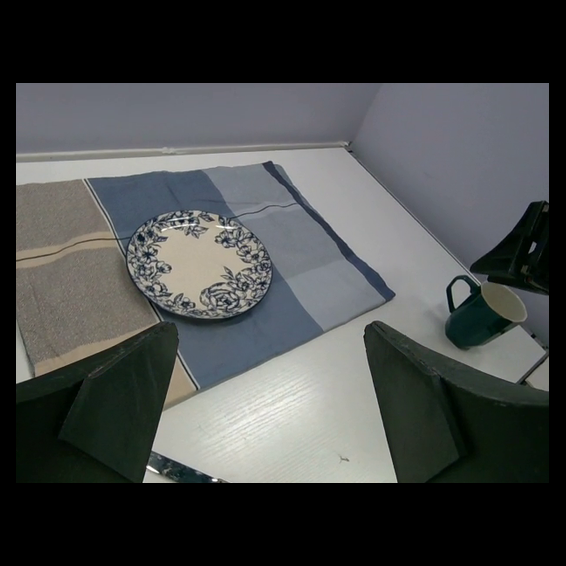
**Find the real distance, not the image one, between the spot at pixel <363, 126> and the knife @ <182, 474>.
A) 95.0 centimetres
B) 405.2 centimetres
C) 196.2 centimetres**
A) 95.0 centimetres

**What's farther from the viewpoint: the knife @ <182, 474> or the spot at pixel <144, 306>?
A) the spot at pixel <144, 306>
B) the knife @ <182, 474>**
A) the spot at pixel <144, 306>

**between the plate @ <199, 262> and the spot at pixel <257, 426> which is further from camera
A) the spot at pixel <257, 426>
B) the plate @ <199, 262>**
B) the plate @ <199, 262>

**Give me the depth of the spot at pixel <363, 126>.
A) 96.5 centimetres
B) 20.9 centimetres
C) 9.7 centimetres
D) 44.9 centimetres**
A) 96.5 centimetres

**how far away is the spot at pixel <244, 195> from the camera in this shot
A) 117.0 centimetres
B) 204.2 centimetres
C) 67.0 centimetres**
C) 67.0 centimetres

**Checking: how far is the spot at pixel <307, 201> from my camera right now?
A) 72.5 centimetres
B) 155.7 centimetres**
A) 72.5 centimetres

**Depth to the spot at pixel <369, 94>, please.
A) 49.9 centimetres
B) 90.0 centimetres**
B) 90.0 centimetres

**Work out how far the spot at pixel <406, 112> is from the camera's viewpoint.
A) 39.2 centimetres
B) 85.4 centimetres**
B) 85.4 centimetres

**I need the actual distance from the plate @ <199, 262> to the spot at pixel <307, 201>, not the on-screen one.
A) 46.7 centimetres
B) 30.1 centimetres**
B) 30.1 centimetres

